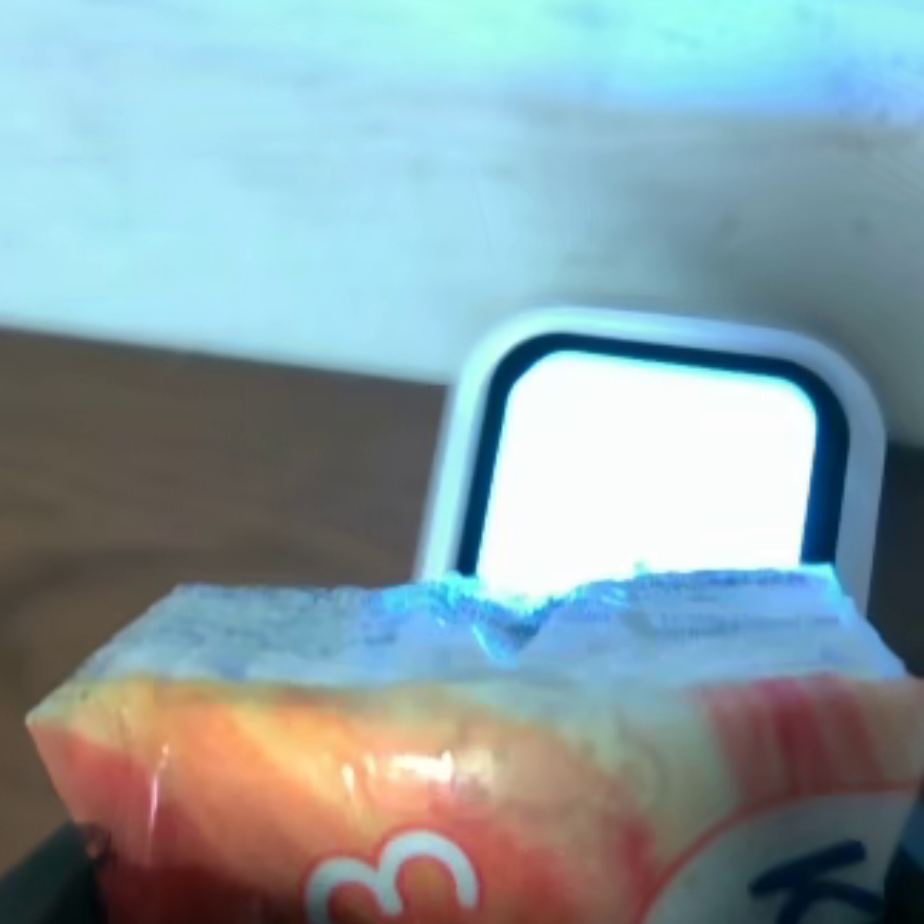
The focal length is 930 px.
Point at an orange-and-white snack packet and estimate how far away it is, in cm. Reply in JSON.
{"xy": [503, 805], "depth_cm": 6.3}
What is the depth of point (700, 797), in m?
0.063
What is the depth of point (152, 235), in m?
0.258
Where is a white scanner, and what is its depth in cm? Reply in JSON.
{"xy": [660, 471], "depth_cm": 18.5}
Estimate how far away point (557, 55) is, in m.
0.178
